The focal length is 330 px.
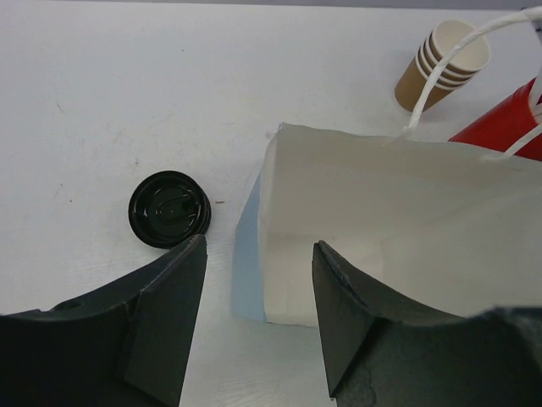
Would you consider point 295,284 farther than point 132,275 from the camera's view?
Yes

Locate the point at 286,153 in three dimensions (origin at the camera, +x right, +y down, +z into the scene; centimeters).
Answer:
(1.1, -3.4, 21.3)

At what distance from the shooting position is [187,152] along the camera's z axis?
0.47m

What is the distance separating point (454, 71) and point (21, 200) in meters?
0.59

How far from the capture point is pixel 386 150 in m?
0.22

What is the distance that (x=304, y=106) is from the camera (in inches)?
20.78

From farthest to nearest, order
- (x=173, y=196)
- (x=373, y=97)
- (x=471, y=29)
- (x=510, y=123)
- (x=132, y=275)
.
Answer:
(x=373, y=97)
(x=471, y=29)
(x=510, y=123)
(x=173, y=196)
(x=132, y=275)

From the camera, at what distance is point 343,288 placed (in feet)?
0.29

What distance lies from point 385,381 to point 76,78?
55.2 cm

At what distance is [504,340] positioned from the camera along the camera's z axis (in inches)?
1.31

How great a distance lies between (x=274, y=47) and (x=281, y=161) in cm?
40.9

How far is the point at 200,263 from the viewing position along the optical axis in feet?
0.47

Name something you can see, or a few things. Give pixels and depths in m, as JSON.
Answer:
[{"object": "loose black lid", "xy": [169, 208], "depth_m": 0.392}, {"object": "red cup", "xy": [504, 123], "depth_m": 0.438}]

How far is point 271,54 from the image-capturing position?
1.798ft

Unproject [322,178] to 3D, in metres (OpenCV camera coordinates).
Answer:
(0.041, -0.022, 0.258)

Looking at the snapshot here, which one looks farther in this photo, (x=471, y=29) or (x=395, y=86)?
(x=395, y=86)

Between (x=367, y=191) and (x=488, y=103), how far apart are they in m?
0.48

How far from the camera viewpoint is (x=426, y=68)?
1.536ft
